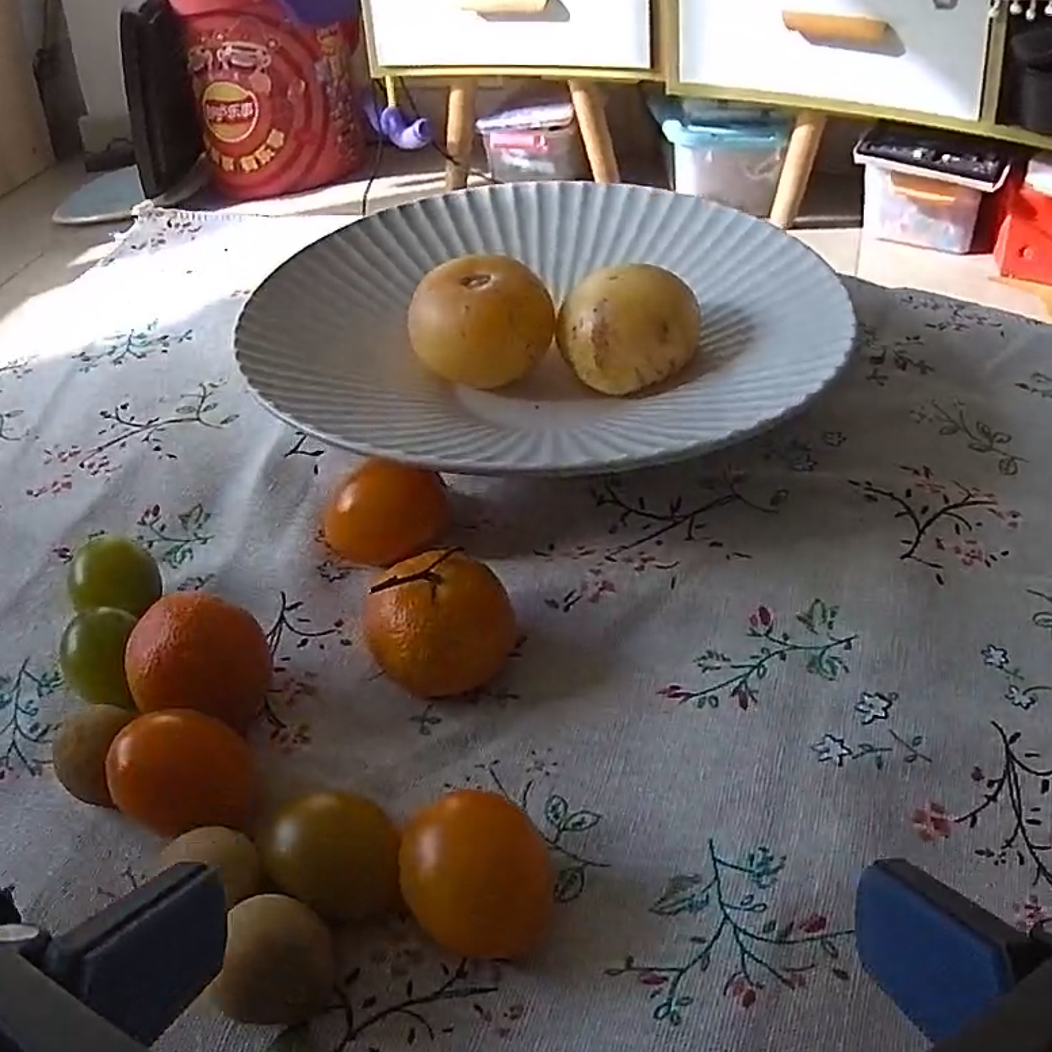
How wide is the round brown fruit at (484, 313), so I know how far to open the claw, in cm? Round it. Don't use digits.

Five centimetres.

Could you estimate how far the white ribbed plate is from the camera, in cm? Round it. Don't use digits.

Thirty-four centimetres.

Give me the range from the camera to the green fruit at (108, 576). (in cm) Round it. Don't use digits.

Twenty-seven centimetres.

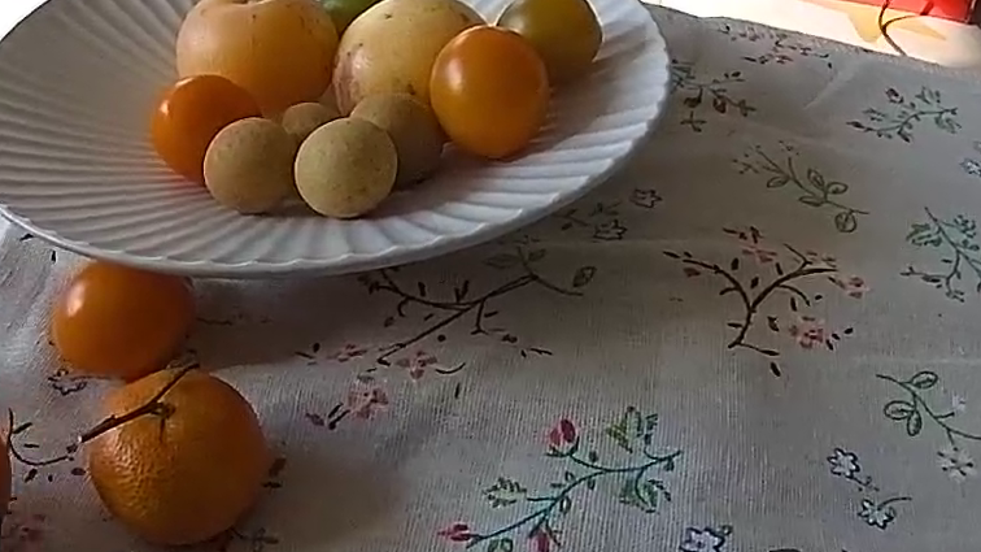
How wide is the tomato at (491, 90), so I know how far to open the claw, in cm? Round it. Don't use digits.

Three centimetres.

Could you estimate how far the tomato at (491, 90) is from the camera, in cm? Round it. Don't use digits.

Twenty-four centimetres.

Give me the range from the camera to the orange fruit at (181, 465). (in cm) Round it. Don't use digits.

Eighteen centimetres.

